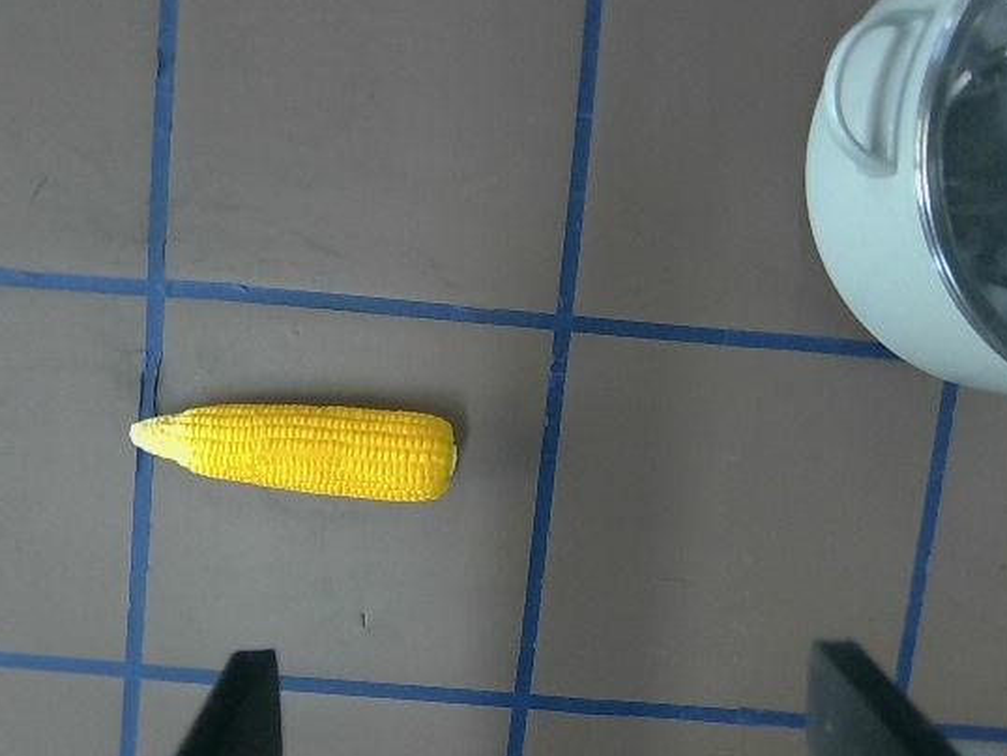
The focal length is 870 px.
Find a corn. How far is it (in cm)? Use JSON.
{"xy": [358, 453], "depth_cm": 47.5}
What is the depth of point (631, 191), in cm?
50.8
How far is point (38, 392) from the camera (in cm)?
51.1
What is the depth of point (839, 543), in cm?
53.6
